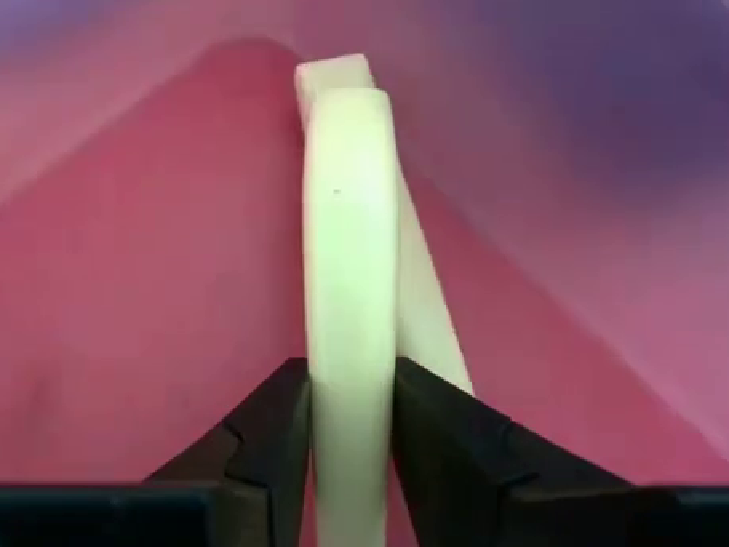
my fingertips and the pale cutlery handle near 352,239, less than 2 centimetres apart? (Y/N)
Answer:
N
